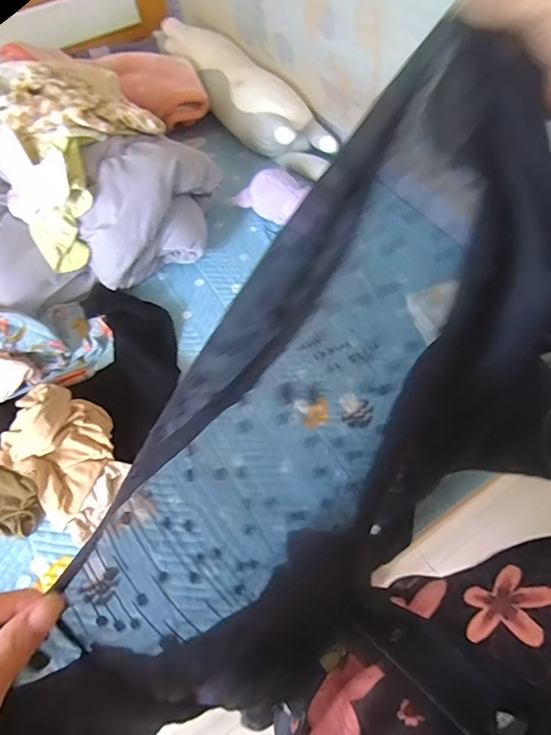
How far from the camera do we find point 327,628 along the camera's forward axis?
0.72 metres

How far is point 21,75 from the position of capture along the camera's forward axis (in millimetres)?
1085

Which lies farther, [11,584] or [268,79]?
[268,79]

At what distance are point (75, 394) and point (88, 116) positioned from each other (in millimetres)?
604

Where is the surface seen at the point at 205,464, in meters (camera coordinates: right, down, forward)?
(-0.140, 0.194, 0.926)

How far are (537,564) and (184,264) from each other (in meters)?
1.14

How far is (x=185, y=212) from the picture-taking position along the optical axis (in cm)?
114.4

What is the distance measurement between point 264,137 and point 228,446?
90.9cm

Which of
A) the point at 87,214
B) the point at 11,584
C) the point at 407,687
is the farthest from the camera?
the point at 87,214

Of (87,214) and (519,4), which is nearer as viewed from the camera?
(519,4)

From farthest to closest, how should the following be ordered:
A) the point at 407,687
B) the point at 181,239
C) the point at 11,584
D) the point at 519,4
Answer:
the point at 181,239 → the point at 11,584 → the point at 519,4 → the point at 407,687

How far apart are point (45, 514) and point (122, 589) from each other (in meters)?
0.21

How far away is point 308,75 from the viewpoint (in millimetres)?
1369

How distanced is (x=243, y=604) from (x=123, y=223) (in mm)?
802

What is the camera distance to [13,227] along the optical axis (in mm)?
1010

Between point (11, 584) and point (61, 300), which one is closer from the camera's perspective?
point (11, 584)

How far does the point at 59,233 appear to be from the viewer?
1006 millimetres

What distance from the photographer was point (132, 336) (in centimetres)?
104.6

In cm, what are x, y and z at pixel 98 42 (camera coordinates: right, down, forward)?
(-71.5, -131.3, 187.1)

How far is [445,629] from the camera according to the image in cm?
22.5

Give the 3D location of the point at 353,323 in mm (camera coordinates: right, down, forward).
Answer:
(179, -102, 1074)

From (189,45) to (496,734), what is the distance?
76.60 inches

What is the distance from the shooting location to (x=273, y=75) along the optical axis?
1495 mm
